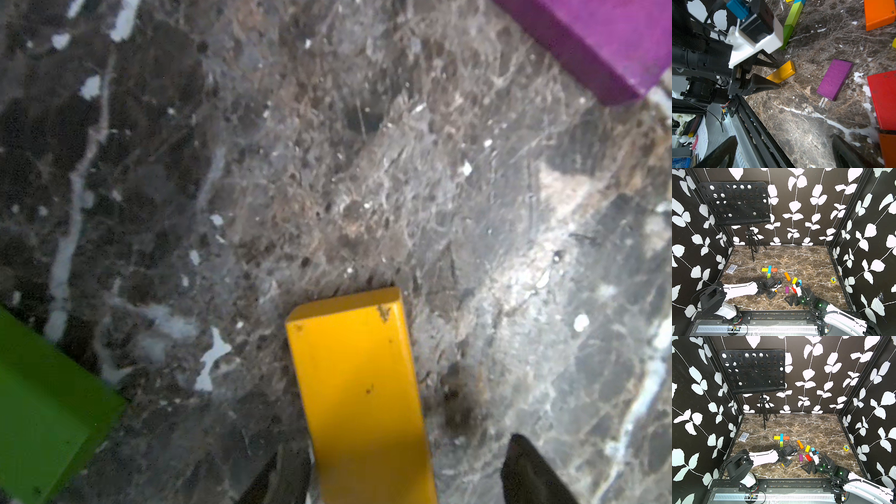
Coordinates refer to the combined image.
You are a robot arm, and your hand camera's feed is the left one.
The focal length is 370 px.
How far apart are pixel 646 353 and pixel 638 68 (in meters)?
0.073

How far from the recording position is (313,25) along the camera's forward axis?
0.320ft

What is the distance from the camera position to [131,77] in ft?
0.354

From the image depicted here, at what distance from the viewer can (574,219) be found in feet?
0.302

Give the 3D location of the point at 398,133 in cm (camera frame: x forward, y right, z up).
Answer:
(9.7, 1.7, 3.0)

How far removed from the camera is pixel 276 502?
0.253 feet

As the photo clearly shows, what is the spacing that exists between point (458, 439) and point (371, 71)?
0.102m

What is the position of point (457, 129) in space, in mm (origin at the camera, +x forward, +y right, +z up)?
(94, 33, 31)

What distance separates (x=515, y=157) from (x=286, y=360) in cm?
8.5

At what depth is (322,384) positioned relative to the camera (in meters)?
0.095

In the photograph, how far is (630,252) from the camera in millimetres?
91

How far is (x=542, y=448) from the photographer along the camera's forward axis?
0.103 metres

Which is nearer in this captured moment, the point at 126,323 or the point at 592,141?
the point at 592,141

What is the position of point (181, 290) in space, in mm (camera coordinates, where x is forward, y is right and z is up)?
(115, -43, -10)

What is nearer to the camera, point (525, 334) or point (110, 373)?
point (525, 334)

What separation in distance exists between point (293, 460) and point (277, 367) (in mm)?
29

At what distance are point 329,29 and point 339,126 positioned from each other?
0.077ft

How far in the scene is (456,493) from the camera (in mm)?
110

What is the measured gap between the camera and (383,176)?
10.0cm

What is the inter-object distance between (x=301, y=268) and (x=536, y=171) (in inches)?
2.75

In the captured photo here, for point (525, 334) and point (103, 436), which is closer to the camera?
point (525, 334)
